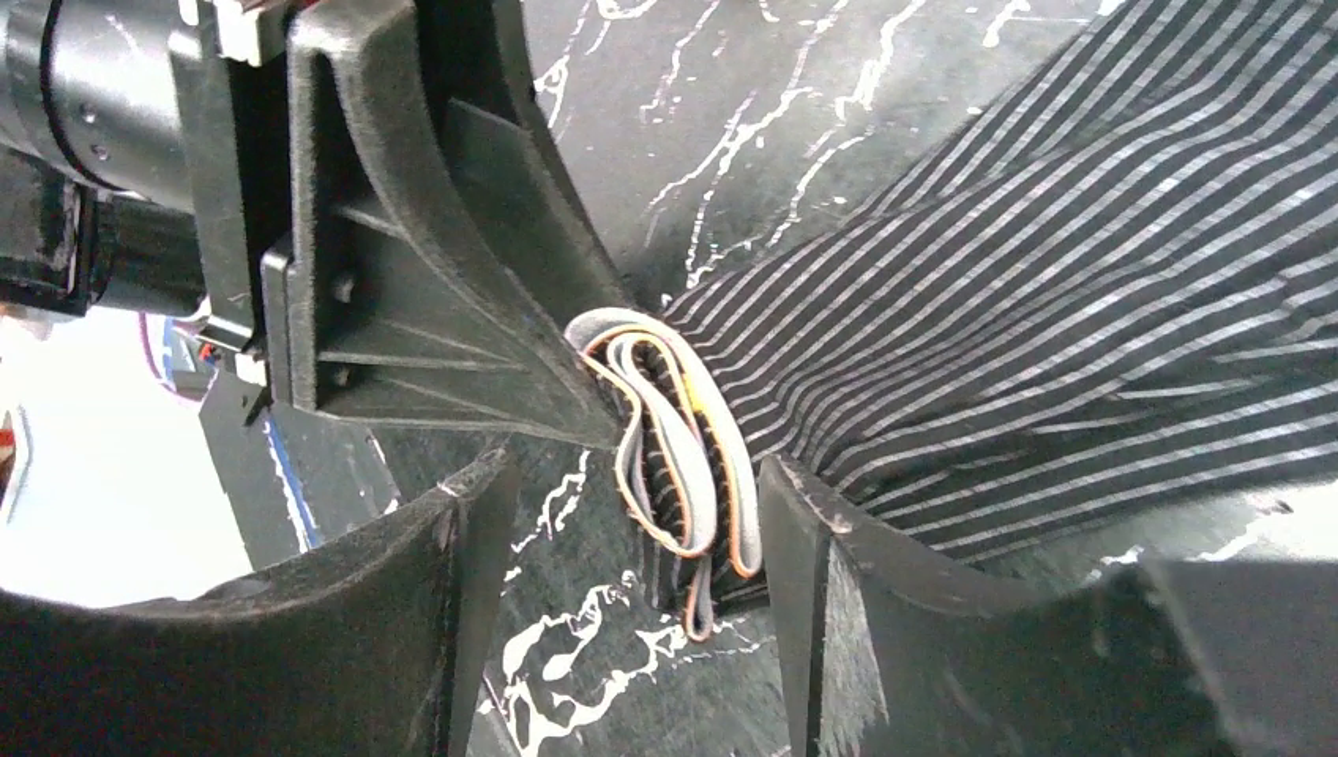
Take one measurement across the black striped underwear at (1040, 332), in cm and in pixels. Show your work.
Physical size ≈ 9.6 cm
Endpoints: (986, 111), (1088, 526)
Size in the image = sqrt((1088 - 986)^2 + (526 - 111)^2) = 427 px
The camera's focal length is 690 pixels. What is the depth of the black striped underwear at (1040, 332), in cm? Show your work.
Depth = focal length * physical size / size in the image = 690 * 9.6 / 427 = 15.5 cm
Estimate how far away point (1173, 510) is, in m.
0.139
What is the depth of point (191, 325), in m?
0.433
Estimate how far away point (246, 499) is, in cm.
37.1
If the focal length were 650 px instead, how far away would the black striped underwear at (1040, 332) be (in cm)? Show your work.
Depth = focal length * physical size / size in the image = 650 * 9.6 / 427 = 14.6 cm
